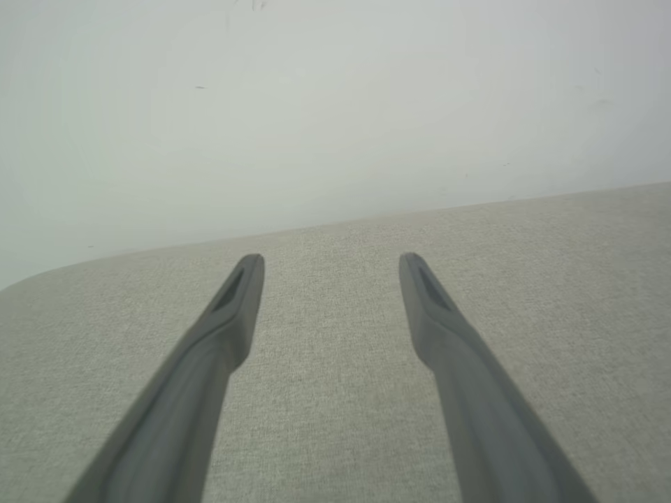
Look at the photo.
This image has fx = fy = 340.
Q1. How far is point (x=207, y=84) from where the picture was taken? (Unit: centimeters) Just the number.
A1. 49.5

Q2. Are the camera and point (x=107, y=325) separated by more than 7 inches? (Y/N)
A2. Y.

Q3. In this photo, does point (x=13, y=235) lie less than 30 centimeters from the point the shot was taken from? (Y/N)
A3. N.

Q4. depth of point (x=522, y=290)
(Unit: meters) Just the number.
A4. 0.261

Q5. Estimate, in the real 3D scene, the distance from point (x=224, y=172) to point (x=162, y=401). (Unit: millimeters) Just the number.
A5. 546

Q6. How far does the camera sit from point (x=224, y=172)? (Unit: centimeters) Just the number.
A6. 56.3

